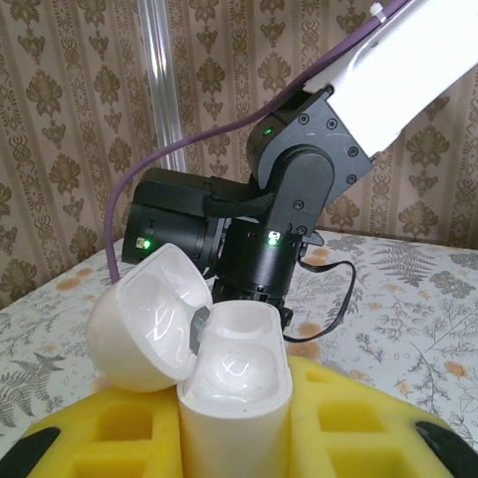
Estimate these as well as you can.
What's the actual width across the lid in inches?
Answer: 0.8 in
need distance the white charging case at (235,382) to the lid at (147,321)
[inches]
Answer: 0.8 in
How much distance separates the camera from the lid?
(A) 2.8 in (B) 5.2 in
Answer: (A) 2.8 in
